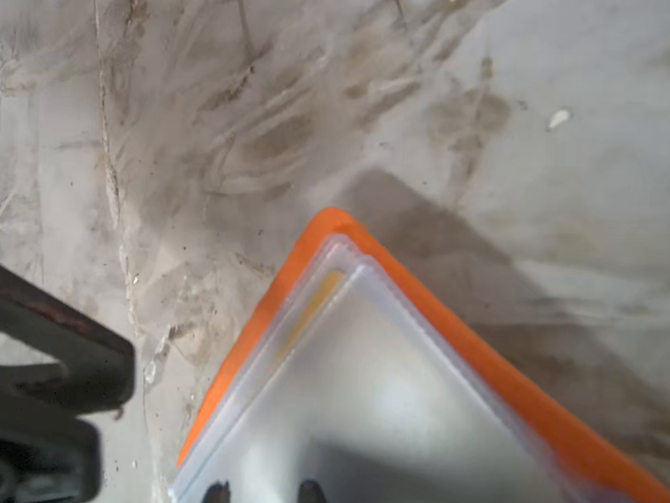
### From where this photo was taken, how far away is the spot at pixel <511, 193> (cm)? Just the number.
10.0

### From where this photo was taken, how far away is the spot at pixel <2, 501> (cm)? Just the number.
7.2

### From where this photo was taken, how far away is the spot at pixel <635, 259> (cm)? Just the number.
8.8

### From where this photo was taken, how far away is the spot at pixel <496, 305> (cm)? Just the number.
10.1

### From where this photo was taken, how far away is the spot at pixel <564, 10> (cm)? Just the number.
9.7

